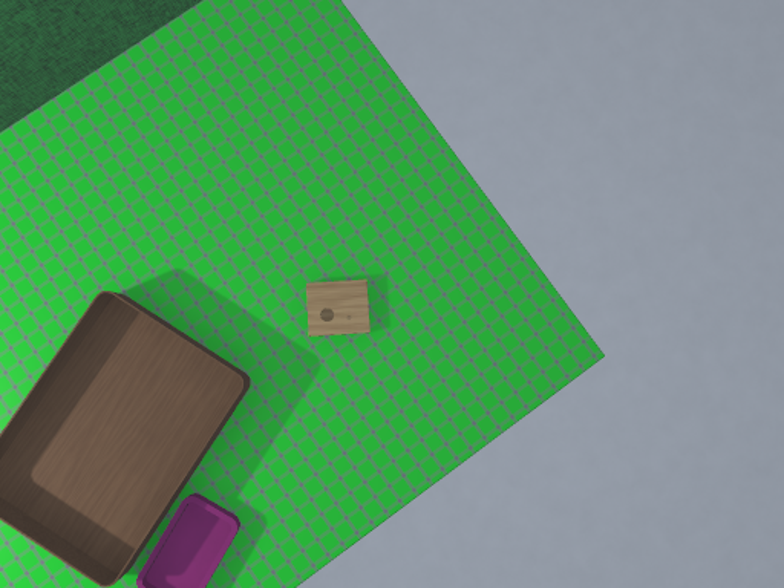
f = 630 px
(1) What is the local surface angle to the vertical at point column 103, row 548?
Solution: 90 deg
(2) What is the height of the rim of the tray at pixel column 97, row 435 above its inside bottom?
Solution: 4.3 centimetres
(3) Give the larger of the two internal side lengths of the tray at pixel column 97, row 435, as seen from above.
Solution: 30.9 centimetres
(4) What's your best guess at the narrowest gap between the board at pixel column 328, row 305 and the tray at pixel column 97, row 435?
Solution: 9.9 centimetres
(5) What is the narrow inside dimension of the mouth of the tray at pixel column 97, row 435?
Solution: 22.5 centimetres
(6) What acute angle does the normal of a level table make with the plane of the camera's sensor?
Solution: 84 deg
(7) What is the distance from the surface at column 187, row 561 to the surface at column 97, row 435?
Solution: 20.8 centimetres
